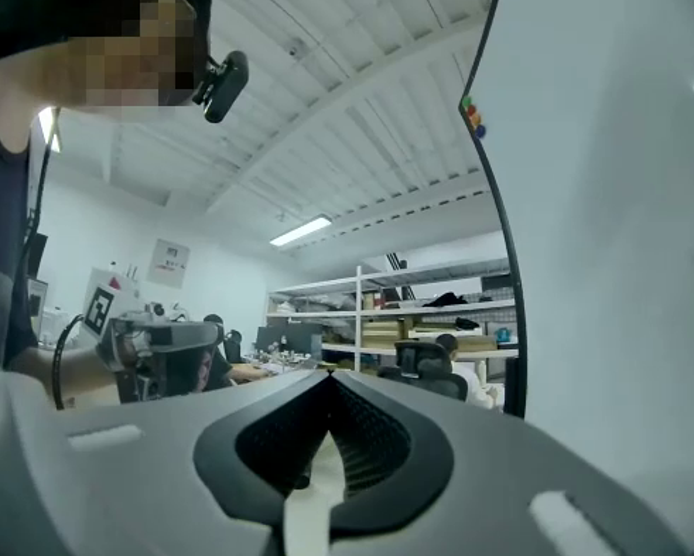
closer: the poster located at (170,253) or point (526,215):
point (526,215)
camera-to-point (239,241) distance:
3.1 meters
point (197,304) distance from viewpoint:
2.4 meters
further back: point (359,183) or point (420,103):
point (359,183)
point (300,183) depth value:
2.3 meters
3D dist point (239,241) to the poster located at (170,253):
1.1 meters
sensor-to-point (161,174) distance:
1.9 meters
